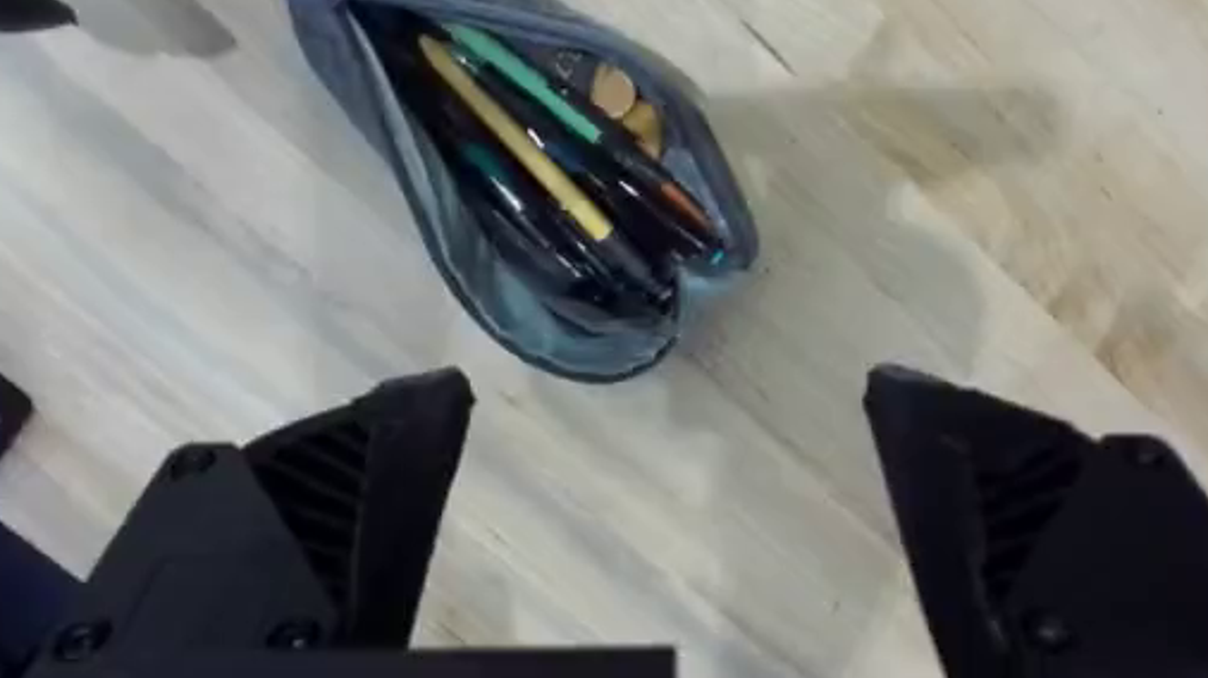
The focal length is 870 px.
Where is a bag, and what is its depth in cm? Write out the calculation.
Pixel: (366, 46)
Opposite edges: (402, 187), (635, 42)
Size in pixels = √((635 − 402)² + (187 − 42)²) = 274 px
Physical size ≈ 10.3 cm
Depth = focal length × physical size / size in pixels = 870 × 10.3 / 274 = 32.7 cm
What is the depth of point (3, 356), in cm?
44.6
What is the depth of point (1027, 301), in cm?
41.7
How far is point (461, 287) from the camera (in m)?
0.333
